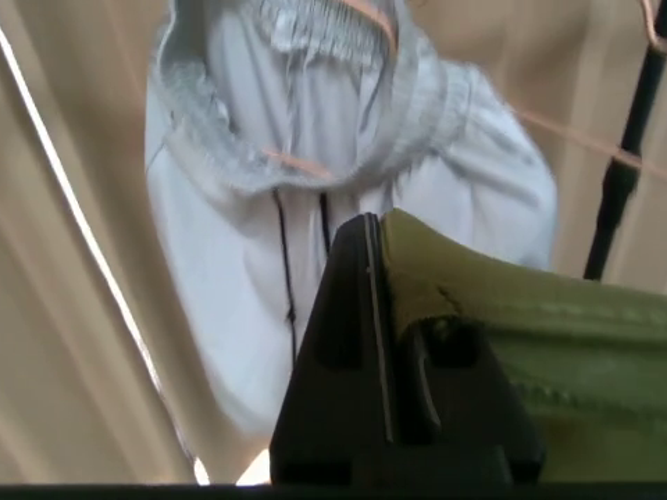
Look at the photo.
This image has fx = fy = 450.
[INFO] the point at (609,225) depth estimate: 68.2 cm
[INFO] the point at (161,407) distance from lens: 69.1 cm
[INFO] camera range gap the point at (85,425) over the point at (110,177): 20.4 cm
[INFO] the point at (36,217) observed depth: 49.9 cm
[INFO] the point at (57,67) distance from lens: 43.8 cm
